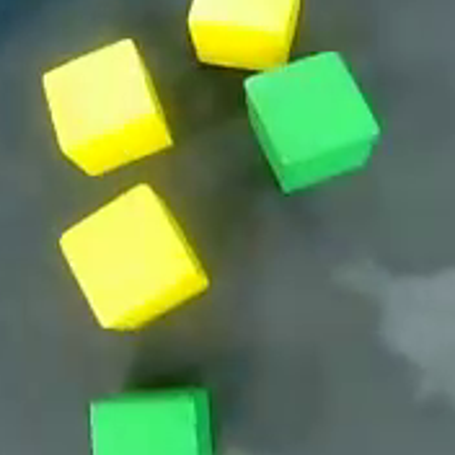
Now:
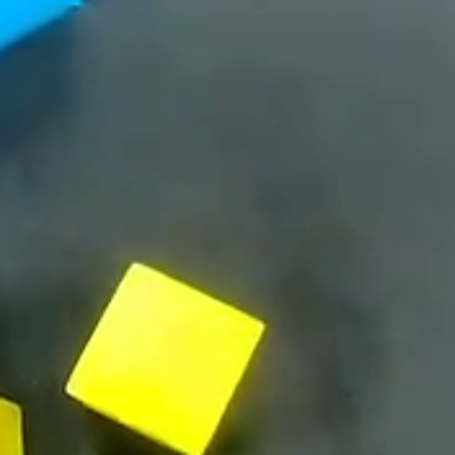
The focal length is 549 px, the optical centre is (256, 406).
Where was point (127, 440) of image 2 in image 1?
[227, 75]
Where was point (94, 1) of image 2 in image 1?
out of view
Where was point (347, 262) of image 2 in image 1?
out of view
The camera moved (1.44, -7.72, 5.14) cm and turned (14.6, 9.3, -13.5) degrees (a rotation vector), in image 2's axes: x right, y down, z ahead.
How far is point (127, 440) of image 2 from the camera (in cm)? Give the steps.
Same point in image 1: (227, 75)
Lens distortion: too large to triangulate
Estimated depth ≈ 12.6 cm
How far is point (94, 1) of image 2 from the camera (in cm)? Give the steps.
Same point in image 1: out of view, so can't triangulate
Estimated depth ≈ 14.1 cm
